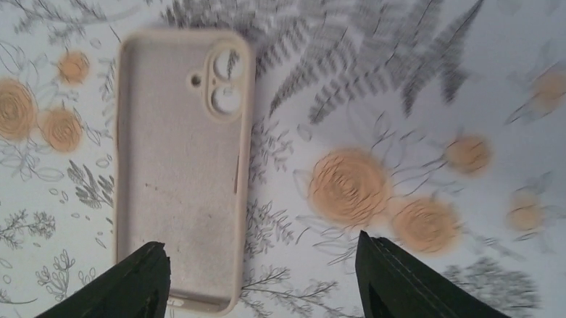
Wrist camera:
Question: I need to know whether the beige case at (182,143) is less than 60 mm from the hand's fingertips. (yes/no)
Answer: No

